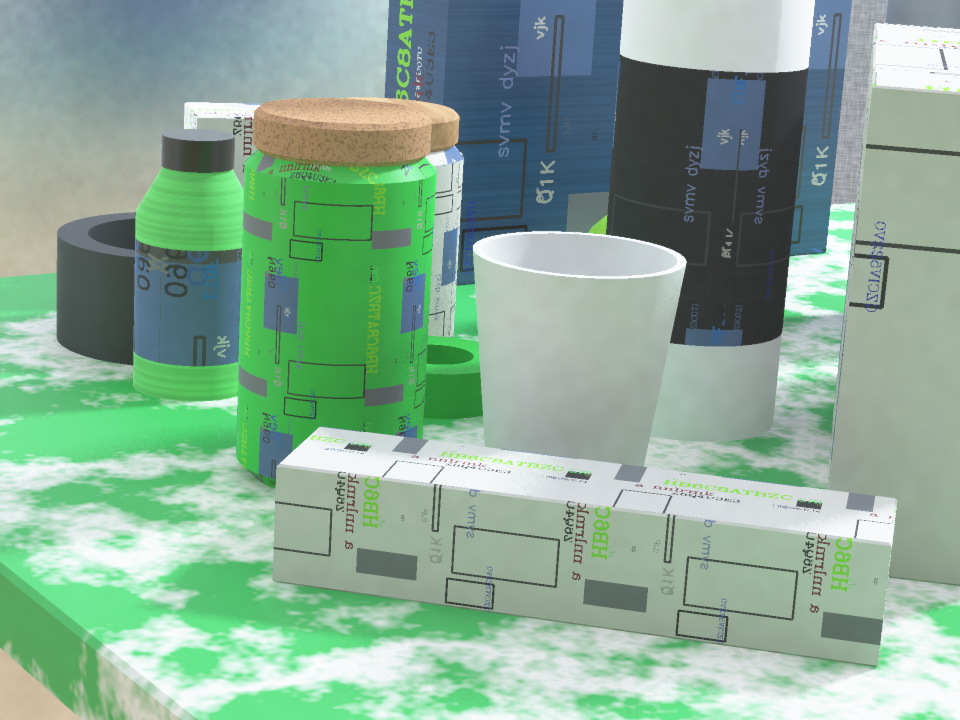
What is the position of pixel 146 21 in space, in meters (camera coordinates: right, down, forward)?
(-0.200, -0.203, 1.267)

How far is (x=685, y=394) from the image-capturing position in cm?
84.9

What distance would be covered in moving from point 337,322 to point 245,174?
6.4cm

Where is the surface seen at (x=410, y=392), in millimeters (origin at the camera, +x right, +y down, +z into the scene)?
(-25, 12, 763)

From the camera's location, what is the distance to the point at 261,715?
22.87 inches

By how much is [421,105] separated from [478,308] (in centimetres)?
24.6

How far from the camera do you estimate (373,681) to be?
0.61m

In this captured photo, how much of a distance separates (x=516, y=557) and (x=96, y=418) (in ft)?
0.81

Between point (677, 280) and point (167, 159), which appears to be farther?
point (167, 159)

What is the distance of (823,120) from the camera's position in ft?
3.96

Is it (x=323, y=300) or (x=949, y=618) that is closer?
(x=949, y=618)

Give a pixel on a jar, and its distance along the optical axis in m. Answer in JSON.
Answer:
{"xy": [333, 275], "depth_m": 0.734}

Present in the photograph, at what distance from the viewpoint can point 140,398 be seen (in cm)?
86.7

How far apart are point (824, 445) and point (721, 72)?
0.16m

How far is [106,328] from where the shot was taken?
0.91 metres

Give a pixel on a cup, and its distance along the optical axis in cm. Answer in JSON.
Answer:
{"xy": [573, 341], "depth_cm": 71.0}

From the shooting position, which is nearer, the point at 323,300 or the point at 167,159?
the point at 323,300

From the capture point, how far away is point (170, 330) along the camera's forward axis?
86.0 cm

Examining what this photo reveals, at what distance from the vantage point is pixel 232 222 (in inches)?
33.65
